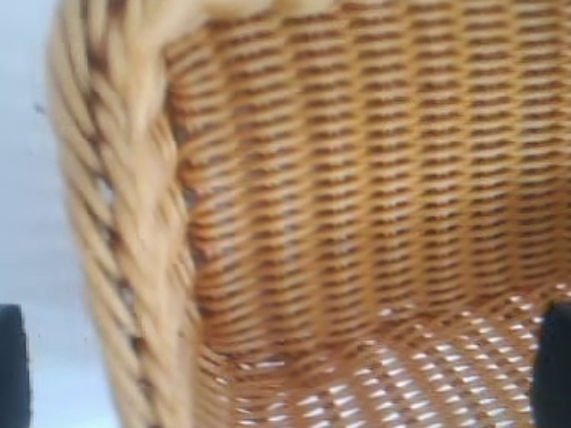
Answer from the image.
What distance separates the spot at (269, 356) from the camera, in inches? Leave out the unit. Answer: 11.1
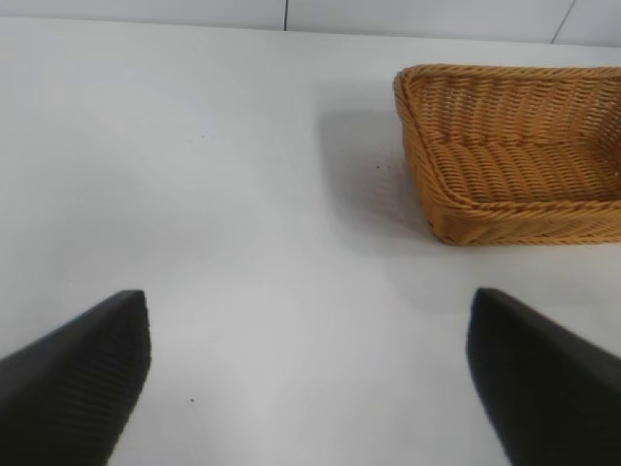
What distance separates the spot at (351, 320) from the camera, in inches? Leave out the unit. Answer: 16.1
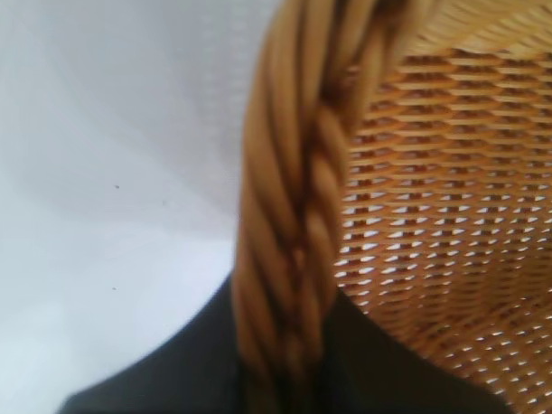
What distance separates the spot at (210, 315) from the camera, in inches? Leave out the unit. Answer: 3.5
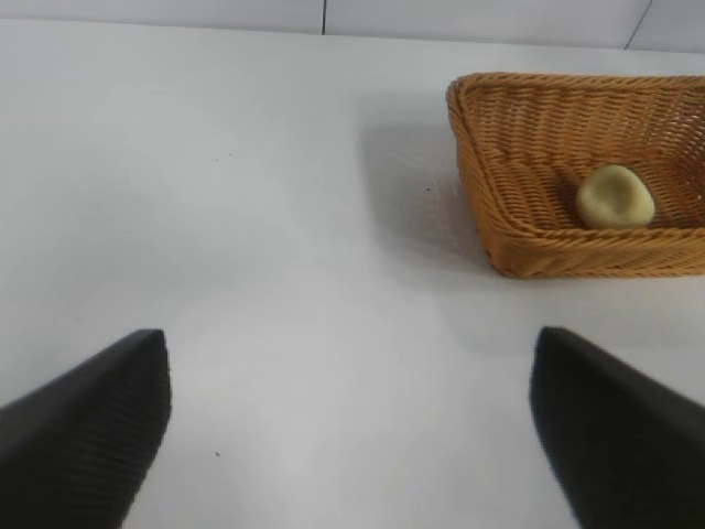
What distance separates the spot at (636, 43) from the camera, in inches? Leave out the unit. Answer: 28.2
